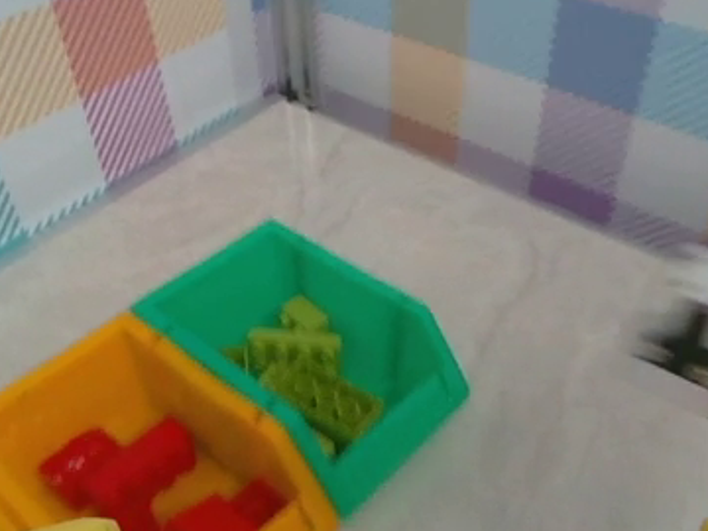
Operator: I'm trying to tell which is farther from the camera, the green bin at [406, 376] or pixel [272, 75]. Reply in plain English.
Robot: That's pixel [272, 75].
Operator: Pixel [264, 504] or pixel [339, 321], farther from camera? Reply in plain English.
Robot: Pixel [339, 321] is deeper.
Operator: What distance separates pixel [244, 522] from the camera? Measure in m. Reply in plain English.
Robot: I'd say 0.422 m.
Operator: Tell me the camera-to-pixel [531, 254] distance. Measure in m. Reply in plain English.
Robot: Depth: 0.633 m.
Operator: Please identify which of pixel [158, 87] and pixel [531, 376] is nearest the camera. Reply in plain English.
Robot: Pixel [531, 376], by the look of it.
